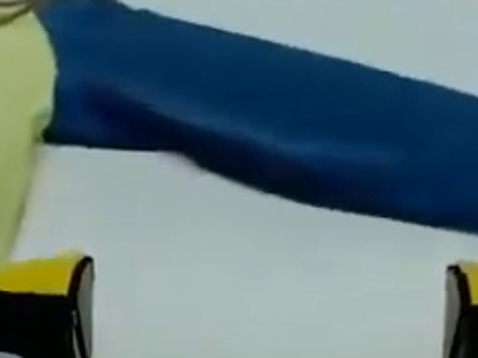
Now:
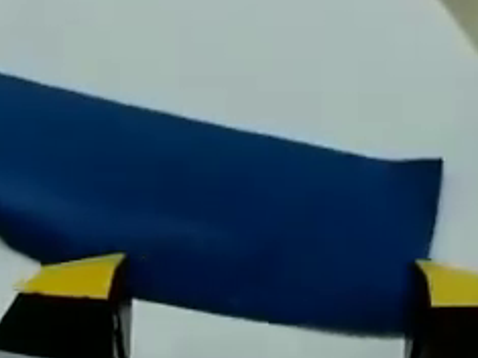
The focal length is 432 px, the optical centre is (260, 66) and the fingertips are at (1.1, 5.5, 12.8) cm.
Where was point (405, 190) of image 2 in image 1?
out of view
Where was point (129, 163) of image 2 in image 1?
[305, 97]
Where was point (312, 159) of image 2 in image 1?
[461, 104]
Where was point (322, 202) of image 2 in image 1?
[475, 140]
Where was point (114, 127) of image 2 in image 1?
[283, 66]
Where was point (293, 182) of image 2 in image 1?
[449, 121]
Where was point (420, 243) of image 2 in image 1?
out of view
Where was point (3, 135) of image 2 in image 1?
[176, 69]
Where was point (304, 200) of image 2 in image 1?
[460, 137]
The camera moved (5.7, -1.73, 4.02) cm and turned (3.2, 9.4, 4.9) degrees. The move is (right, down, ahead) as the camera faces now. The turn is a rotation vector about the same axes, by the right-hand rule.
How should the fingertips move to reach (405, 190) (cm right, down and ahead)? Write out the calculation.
Same point in image 1: out of view, so can't triangulate
Estimated depth: about 18.5 cm
Right of the camera: about 6.7 cm
Down from the camera: about 5.7 cm
From the fingertips = (right, down, depth) - fingertips = (6.7, 5.7, 18.5) - (1.1, 5.5, 12.8) = (5.6, 0.2, 5.7) cm
If I closed now, would that point be between the fingertips? no
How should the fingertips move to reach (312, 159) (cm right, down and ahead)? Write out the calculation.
Same point in image 1: (461, 104)
Lens distortion: too large to triangulate
Estimated depth: about 20.7 cm
Right of the camera = (x - centre x) * depth / focal length = (312 - 260) * 20.7 / 432 = 2.5 cm
Down from the camera = (y - centre y) * depth / focal length = (159 - 66) * 20.7 / 432 = 4.5 cm
From the fingertips = (right, down, depth) - fingertips = (2.5, 4.5, 20.7) - (1.1, 5.5, 12.8) = (1.4, -1.0, 7.9) cm
If I closed now, would that point be between the fingertips? no
